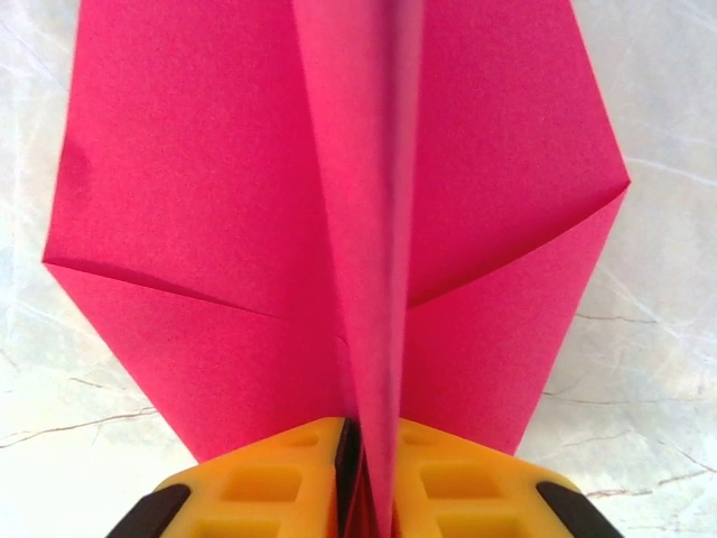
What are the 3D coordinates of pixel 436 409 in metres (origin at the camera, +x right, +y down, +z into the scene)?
(0.017, 0.028, 0.089)

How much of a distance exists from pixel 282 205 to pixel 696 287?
0.077m

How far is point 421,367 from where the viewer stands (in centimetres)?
8.7

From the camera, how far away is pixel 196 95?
75 mm

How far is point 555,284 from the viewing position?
0.081 metres

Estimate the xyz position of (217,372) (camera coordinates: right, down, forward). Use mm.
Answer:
(-28, 21, 90)

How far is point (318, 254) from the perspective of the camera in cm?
8.3

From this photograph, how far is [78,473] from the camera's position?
9.8 cm

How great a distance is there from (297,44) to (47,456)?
4.01 inches

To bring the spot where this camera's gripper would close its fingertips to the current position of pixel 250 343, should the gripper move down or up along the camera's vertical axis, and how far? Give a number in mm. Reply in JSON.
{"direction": "up", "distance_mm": 21}

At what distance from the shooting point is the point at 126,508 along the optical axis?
3.95 inches

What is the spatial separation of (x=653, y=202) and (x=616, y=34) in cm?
2.8

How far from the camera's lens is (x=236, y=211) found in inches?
3.16

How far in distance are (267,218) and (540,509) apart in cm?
6.2

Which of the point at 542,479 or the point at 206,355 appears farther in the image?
the point at 206,355

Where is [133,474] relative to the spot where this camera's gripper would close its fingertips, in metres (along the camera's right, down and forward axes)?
(-0.051, 0.011, 0.005)

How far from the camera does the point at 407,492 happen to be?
6.1 cm

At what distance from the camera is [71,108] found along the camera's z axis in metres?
0.076

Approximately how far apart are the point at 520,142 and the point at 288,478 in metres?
0.066

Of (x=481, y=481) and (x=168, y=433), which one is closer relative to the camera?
(x=481, y=481)

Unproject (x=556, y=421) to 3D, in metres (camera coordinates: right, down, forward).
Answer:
(0.041, 0.031, 0.088)

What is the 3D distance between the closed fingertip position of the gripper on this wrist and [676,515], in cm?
6.9

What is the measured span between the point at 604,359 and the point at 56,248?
10.8 cm

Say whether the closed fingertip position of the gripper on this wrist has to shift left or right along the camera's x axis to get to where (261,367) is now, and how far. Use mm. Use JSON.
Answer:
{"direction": "left", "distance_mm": 20}
